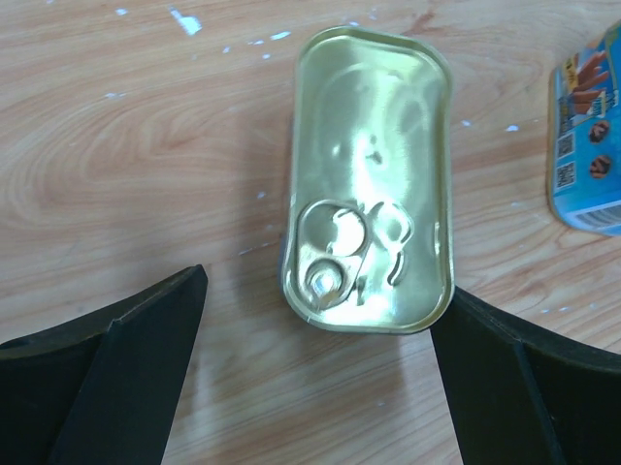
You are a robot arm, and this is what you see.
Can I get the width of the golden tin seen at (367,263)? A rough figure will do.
50 millimetres
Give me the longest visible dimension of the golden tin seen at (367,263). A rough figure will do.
94 millimetres
